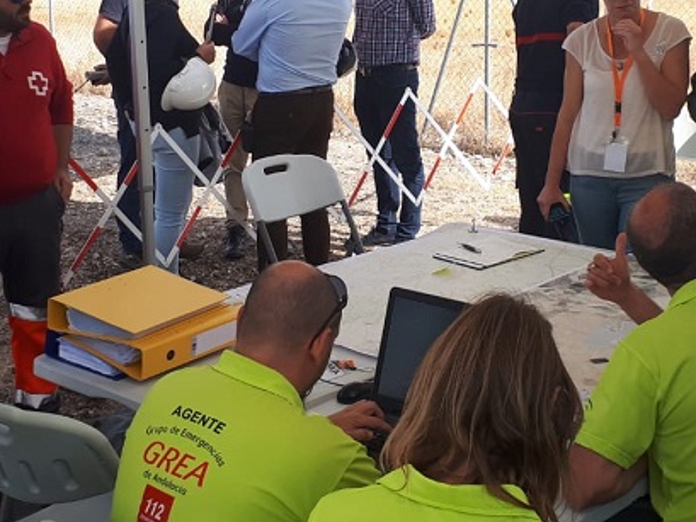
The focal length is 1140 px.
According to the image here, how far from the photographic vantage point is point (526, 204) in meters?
5.43

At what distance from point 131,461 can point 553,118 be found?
11.9ft

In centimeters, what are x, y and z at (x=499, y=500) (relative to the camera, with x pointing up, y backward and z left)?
(-29, -142, -19)

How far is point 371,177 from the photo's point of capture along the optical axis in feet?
27.6

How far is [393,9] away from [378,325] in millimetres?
3576

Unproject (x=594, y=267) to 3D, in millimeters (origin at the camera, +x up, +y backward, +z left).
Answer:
(-14, -2470, -535)

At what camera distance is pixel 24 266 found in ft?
12.9

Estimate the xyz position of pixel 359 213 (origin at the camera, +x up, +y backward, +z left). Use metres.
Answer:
(0.32, -7.57, -0.08)

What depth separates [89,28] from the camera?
17.0 meters

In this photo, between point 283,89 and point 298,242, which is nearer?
point 283,89

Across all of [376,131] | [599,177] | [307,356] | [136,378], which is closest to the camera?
[307,356]

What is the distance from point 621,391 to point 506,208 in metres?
5.67

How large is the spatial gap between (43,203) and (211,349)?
4.53 feet

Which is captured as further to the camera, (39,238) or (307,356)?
(39,238)

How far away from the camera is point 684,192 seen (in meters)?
2.15

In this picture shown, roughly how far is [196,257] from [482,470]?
512cm

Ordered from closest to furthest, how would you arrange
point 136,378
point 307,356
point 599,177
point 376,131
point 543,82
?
point 307,356
point 136,378
point 599,177
point 543,82
point 376,131

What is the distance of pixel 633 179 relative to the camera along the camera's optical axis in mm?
3993

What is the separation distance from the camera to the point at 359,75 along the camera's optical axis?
21.3ft

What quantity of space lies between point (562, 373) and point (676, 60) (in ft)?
8.60

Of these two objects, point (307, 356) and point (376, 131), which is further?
point (376, 131)

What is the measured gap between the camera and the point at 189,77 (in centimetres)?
541

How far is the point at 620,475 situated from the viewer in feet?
6.63
